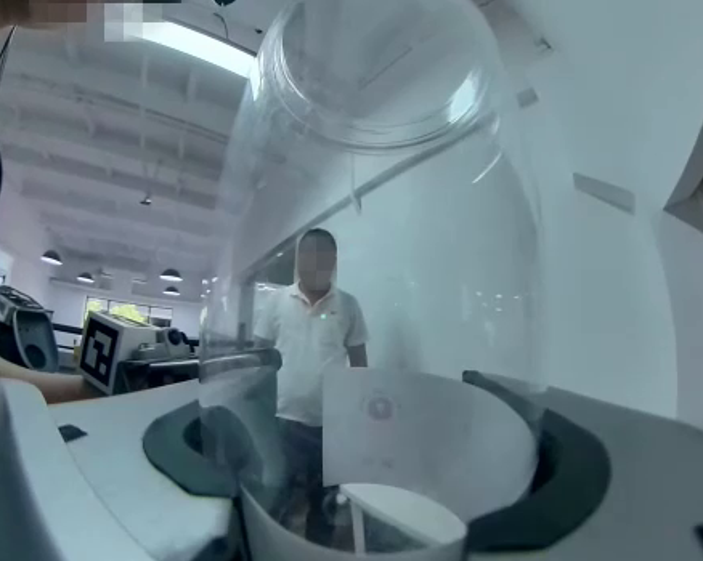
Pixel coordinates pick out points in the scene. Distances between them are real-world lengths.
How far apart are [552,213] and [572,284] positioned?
27.5cm

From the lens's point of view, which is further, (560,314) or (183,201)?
(183,201)

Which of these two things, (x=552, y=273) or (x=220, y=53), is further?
(x=220, y=53)

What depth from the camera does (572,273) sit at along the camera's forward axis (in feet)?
2.167

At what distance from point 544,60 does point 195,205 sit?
5.323 m

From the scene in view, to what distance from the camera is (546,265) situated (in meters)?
0.740

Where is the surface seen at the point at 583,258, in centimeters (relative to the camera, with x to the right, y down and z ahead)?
(79.7, -4.7, 62.8)

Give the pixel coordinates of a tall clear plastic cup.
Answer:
(386, 233)

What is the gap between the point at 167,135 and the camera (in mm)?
2483

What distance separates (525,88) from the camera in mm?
708

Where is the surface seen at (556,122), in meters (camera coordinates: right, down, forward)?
(0.722, -0.536, 0.569)

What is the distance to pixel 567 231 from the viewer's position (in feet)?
2.213

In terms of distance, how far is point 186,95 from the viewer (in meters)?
1.962

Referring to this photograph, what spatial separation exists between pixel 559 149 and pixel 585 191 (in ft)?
0.697

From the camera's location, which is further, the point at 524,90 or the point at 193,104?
the point at 193,104

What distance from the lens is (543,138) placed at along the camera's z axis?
0.721 metres

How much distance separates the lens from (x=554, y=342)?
695 mm

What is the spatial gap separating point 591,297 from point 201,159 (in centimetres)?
433.4
